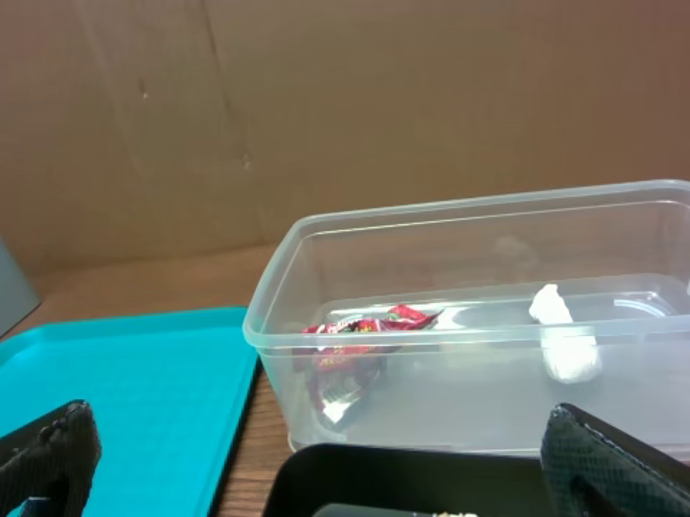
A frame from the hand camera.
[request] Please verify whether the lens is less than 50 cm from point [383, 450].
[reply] yes
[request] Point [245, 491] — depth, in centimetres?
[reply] approximately 29.6 cm
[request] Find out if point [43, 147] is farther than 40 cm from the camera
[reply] yes
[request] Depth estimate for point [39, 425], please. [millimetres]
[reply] approximately 76 mm
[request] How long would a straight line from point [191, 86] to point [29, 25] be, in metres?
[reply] approximately 0.197 m
